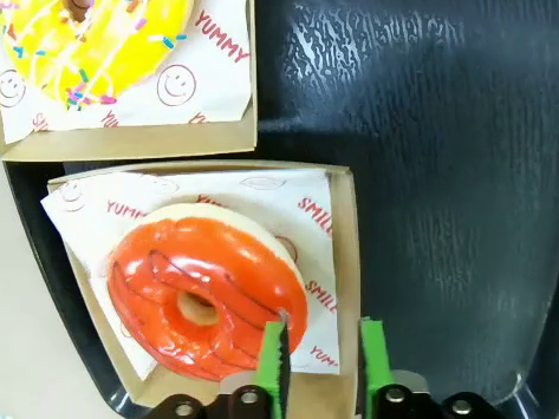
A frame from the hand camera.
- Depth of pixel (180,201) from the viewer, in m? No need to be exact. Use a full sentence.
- From the viewpoint of this photo, pixel (180,201) is 0.17 m away.
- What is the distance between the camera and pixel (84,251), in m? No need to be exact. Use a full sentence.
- Pixel (84,251) sits 0.19 m from the camera.
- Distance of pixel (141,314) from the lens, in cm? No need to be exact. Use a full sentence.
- From the lens, pixel (141,314) is about 18 cm away.
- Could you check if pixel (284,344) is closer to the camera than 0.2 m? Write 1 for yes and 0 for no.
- 1
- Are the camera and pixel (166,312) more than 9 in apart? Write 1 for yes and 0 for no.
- 0
